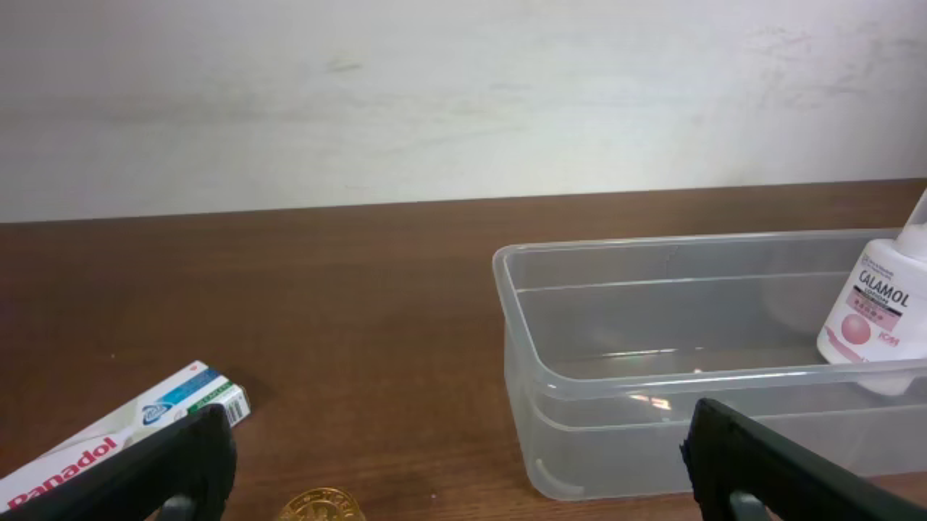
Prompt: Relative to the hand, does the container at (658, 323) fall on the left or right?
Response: Right

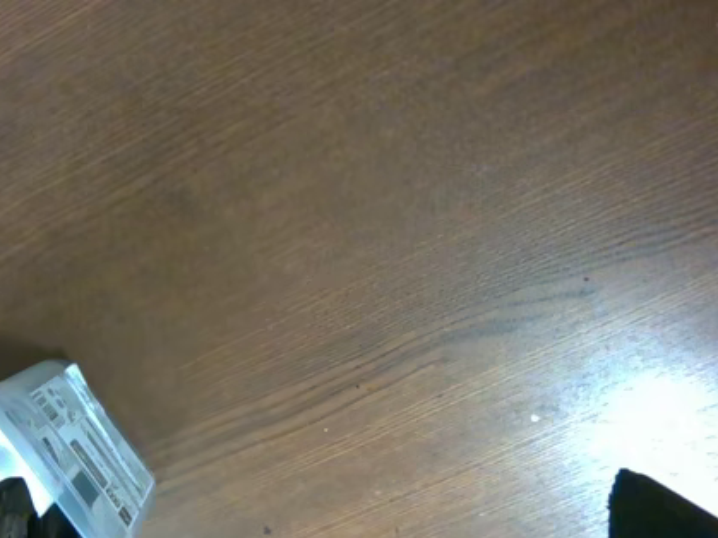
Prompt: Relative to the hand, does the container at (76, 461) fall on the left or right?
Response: Left

